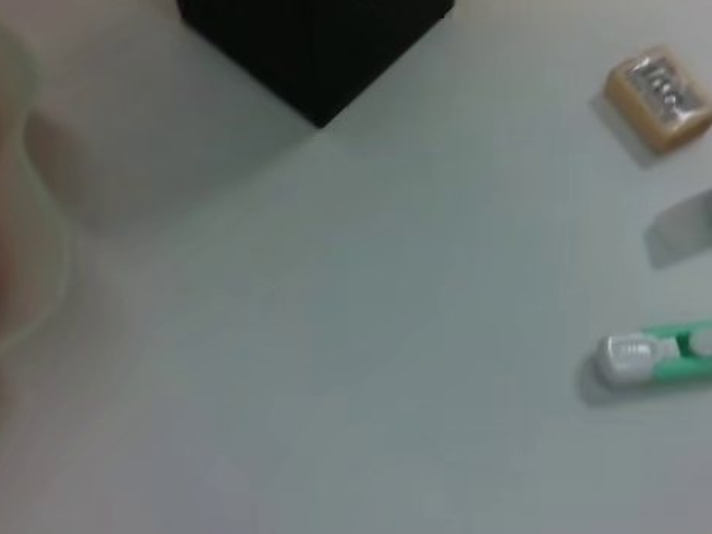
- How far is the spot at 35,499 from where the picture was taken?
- 10.7 inches
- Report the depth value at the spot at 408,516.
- 10.6 inches
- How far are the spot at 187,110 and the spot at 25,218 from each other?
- 3.5 inches
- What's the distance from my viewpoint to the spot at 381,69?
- 13.0 inches
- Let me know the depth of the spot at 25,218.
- 10.1 inches
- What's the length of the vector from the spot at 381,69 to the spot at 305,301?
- 3.6 inches
